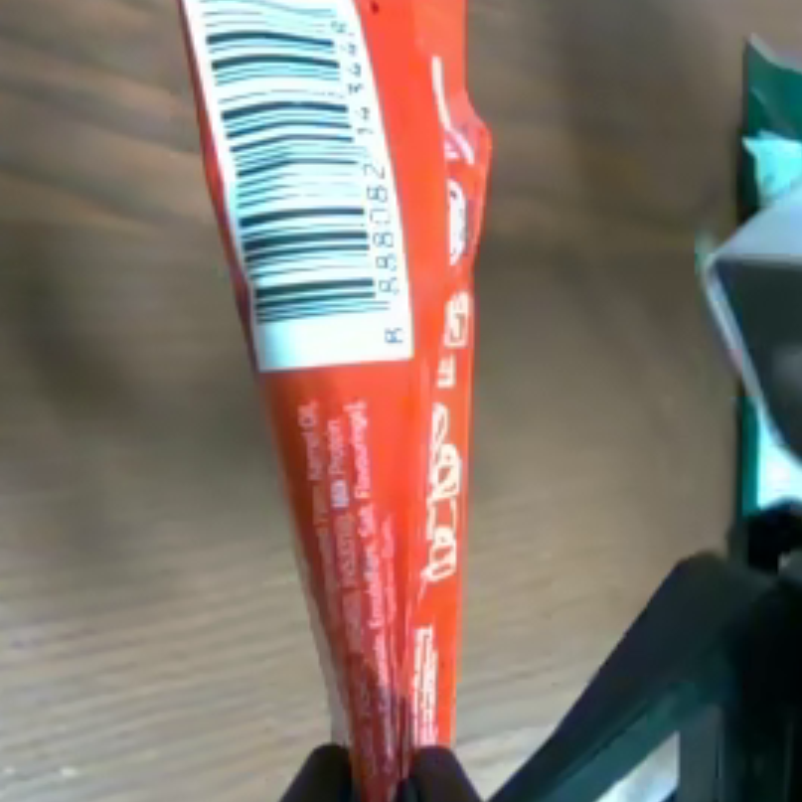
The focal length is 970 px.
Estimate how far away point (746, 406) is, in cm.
41.4
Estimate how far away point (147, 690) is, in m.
0.234
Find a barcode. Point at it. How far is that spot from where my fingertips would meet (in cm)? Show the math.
Where the fingertips would meet: pixel (359, 800), depth ≈ 9.5 cm
Barcode: pixel (278, 43), depth ≈ 8.5 cm
Forward = object depth - fingertip depth = 8.5 - 9.5 = -1.0 cm
Right of the fingertips ≈ -0.7 cm
Down from the fingertips ≈ -7.0 cm
Straight-line distance = sqrt(forward^2 + right^2 + down^2) = sqrt((-1.0)^2 + (-0.7)^2 + (-7.0)^2) = 7.1 cm
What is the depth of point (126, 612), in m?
0.231
